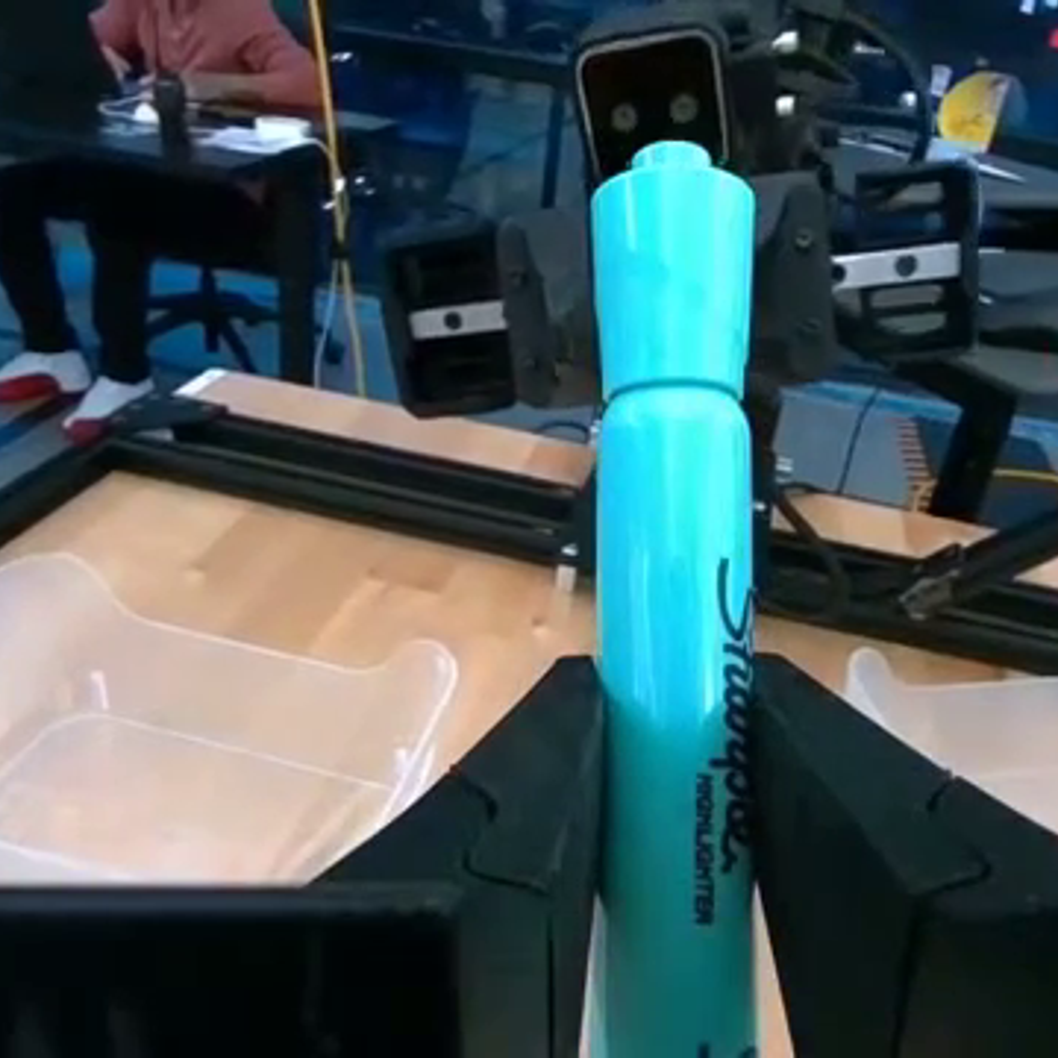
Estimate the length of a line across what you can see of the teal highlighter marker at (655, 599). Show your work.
Real size ≈ 1.6 cm
Edge pixels: (598, 599), (750, 599)
Size in pixels = 750 − 598 = 152 px
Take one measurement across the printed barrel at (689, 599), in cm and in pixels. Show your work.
Real size ≈ 1.6 cm
Edge pixels: (598, 599), (750, 599)
Size in pixels = 750 − 598 = 152 px
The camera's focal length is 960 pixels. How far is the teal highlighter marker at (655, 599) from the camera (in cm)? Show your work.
Depth = focal length × real size / size in pixels = 960 × 1.6 / 152 = 10.1 cm
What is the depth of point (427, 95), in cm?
314.3
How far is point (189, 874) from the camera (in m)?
0.368
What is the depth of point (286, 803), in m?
0.404
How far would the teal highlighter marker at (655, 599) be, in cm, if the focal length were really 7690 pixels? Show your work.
Depth = focal length × real size / size in pixels = 7690 × 1.6 / 152 = 80.9 cm
